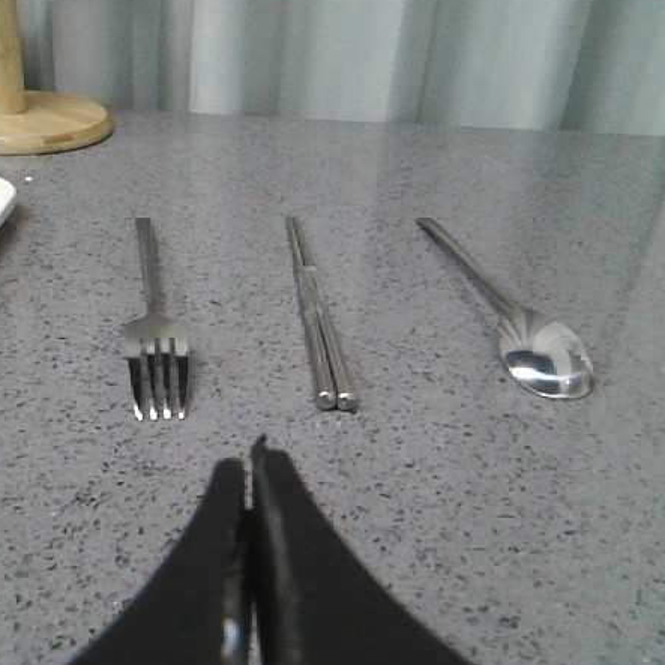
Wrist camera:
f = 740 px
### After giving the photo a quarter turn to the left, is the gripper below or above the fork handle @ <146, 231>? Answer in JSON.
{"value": "above"}

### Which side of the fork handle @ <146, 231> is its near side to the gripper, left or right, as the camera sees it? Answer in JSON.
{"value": "right"}

